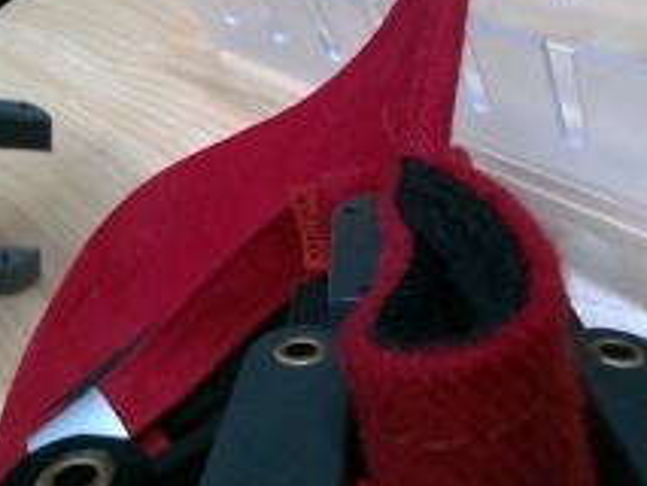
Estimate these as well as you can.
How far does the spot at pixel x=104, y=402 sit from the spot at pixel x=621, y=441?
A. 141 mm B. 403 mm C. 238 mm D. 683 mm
A
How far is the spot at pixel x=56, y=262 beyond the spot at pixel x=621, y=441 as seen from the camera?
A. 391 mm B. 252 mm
B
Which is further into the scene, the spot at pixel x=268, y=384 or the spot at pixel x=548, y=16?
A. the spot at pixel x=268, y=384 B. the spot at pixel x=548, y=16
B
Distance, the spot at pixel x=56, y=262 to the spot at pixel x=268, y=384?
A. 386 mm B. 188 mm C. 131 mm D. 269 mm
D
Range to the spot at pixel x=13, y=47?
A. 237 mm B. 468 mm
B
